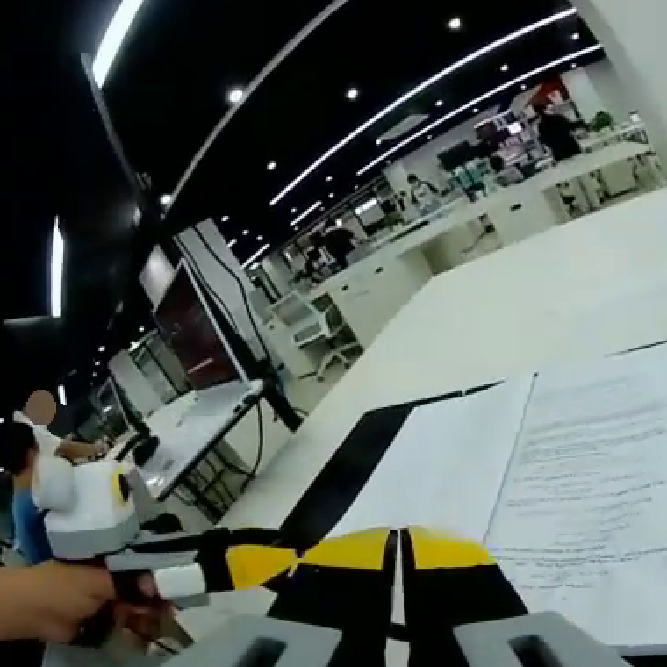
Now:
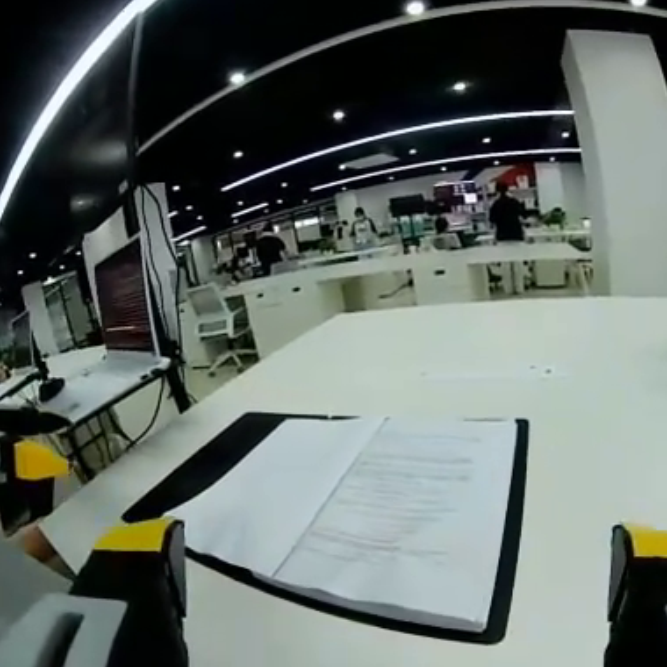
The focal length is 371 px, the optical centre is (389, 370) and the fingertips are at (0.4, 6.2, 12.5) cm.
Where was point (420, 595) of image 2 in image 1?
[656, 621]
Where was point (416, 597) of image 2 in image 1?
[649, 623]
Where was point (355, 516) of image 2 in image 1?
[539, 521]
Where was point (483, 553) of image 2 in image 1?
out of view
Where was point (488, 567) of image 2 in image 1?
out of view
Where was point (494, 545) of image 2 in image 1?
out of view
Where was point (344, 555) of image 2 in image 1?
[541, 582]
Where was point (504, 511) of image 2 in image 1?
out of view
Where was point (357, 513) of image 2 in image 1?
[539, 516]
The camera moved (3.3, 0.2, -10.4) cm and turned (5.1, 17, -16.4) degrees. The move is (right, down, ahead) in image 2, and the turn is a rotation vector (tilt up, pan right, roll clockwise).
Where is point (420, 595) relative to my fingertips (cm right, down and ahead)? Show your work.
Match in image 1: (656, 621)
Lens distortion: too large to triangulate
Depth ≈ 24.6 cm
Right of the camera ≈ 2.3 cm
Down from the camera ≈ 17.3 cm
From the fingertips = (right, down, depth) - fingertips = (2.3, 17.3, 24.6) - (0.4, 6.2, 12.5) = (1.9, 11.1, 12.1) cm
Between the fingers? no
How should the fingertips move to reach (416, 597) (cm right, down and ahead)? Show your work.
Match in image 1: (649, 623)
Lens distortion: too large to triangulate
Depth ≈ 24.5 cm
Right of the camera ≈ 2.1 cm
Down from the camera ≈ 17.4 cm
From the fingertips = (right, down, depth) - fingertips = (2.1, 17.4, 24.5) - (0.4, 6.2, 12.5) = (1.7, 11.2, 12.0) cm
Between the fingers? no
